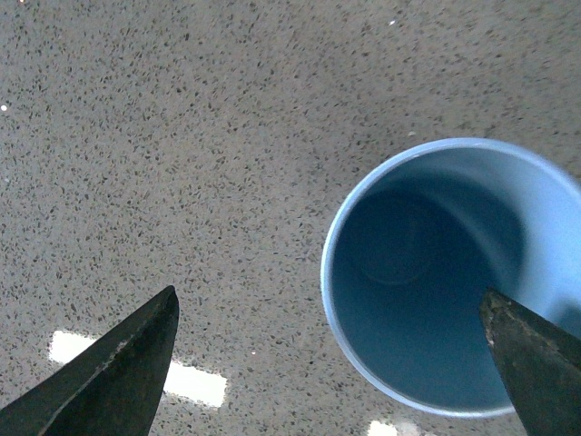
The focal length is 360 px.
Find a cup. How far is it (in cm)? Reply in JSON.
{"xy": [436, 273], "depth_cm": 19.5}
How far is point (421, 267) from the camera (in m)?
0.203
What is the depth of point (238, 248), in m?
0.214
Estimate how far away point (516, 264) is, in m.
0.133
